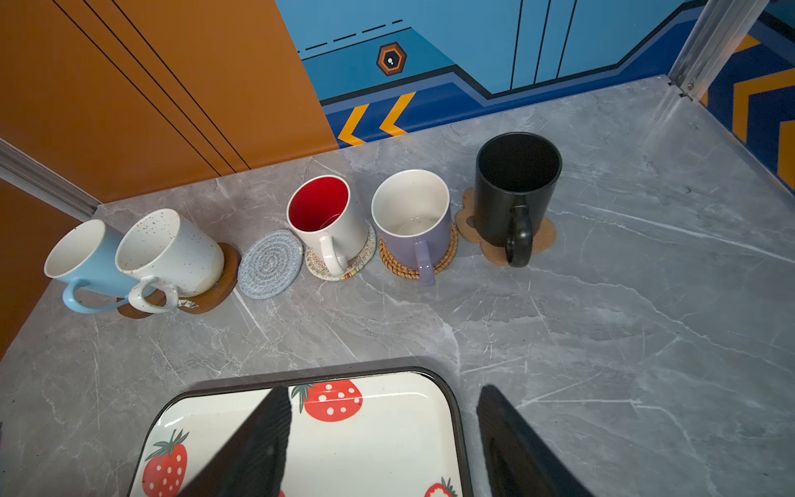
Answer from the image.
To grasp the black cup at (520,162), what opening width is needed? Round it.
7 cm

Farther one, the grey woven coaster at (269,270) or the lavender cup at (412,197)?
The grey woven coaster

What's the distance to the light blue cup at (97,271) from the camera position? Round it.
36 cm

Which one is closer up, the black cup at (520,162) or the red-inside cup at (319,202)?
The black cup

